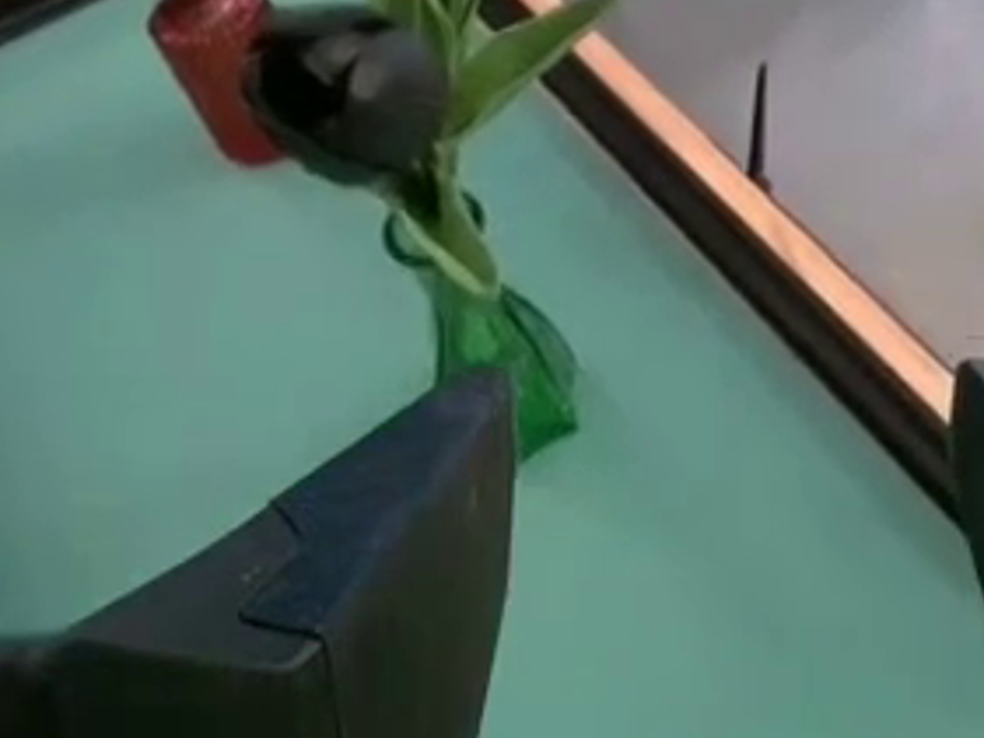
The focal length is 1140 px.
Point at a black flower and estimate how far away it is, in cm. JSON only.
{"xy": [344, 85], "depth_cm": 19.1}
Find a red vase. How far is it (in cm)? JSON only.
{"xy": [204, 22], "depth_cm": 54.4}
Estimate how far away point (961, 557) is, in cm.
42.8
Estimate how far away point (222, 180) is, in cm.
60.3
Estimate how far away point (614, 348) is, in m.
0.507
